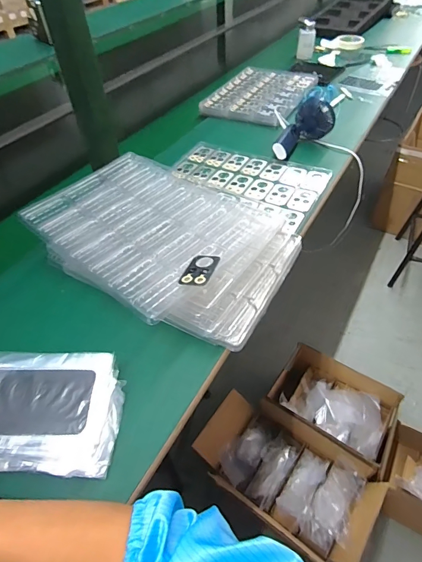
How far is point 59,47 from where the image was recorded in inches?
20.87

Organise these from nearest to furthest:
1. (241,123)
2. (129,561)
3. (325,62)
(129,561), (241,123), (325,62)

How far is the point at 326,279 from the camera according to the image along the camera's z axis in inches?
59.70

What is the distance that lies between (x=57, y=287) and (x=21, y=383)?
181 mm

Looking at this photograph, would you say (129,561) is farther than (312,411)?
No

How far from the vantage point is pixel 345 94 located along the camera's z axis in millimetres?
995

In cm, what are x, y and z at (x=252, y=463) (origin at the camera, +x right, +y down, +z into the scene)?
(10.6, 46.6, 92.3)

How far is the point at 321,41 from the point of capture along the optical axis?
131.2 cm

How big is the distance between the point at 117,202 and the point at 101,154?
11.5 centimetres

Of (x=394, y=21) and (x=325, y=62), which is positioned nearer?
(x=325, y=62)

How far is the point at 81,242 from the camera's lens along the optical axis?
520mm

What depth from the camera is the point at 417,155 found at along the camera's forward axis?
145.1 cm

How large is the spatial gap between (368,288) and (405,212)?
38.1 cm

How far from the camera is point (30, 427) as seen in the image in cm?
37.5

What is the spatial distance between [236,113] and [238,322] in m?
0.656

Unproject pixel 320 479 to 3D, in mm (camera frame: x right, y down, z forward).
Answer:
(265, 480, 870)

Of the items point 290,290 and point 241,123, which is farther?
point 290,290

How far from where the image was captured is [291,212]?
65.1 centimetres

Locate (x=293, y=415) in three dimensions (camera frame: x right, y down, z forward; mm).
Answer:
(211, 343, 919)

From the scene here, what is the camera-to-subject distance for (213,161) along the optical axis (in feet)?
2.577

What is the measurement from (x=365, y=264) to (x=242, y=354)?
0.641 metres

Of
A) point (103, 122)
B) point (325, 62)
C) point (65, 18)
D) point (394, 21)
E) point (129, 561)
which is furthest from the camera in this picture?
point (394, 21)

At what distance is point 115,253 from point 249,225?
19.9 centimetres
